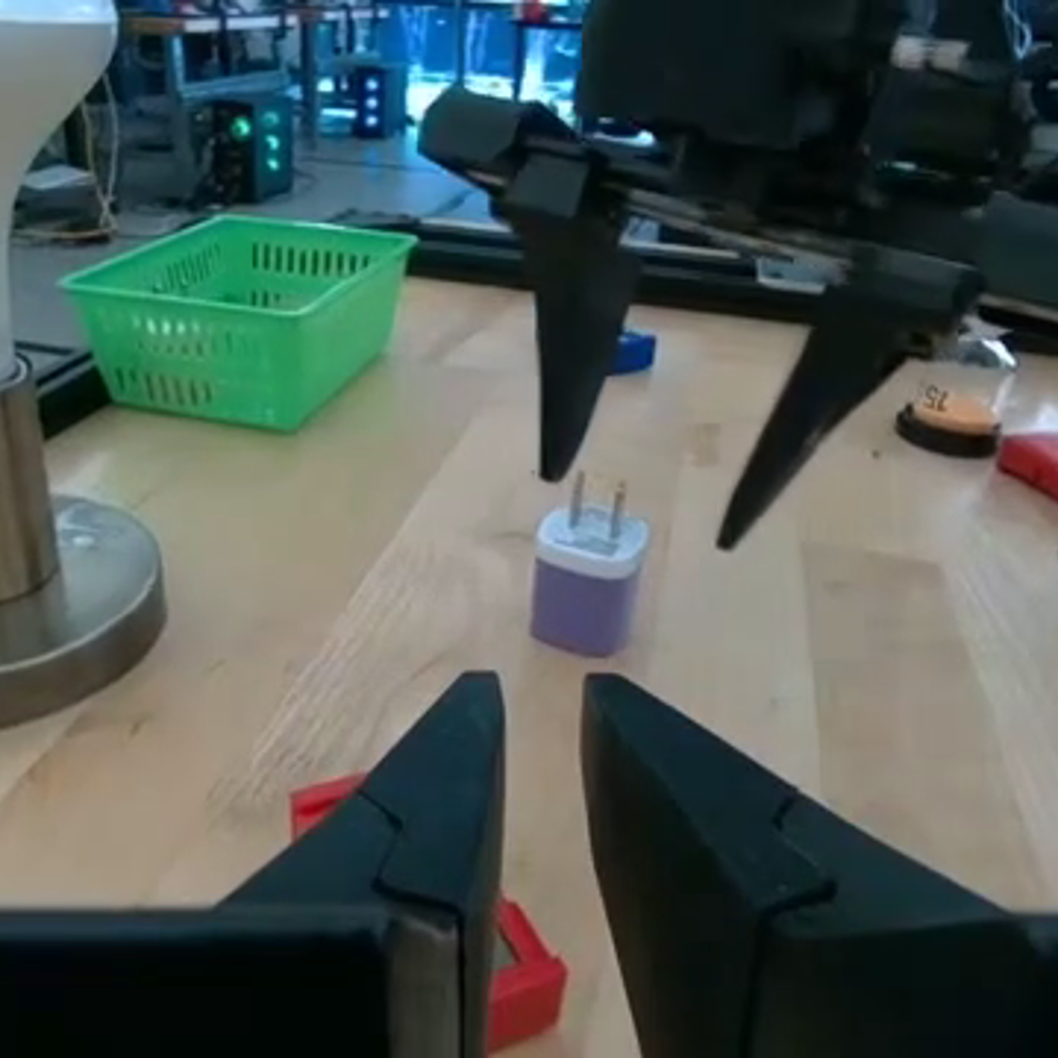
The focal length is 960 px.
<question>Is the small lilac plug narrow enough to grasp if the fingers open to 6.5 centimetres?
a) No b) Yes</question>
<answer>b)</answer>
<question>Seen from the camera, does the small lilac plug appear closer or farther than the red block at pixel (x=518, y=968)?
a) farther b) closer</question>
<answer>a)</answer>
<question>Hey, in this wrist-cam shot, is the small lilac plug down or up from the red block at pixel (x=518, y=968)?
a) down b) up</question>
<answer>b)</answer>
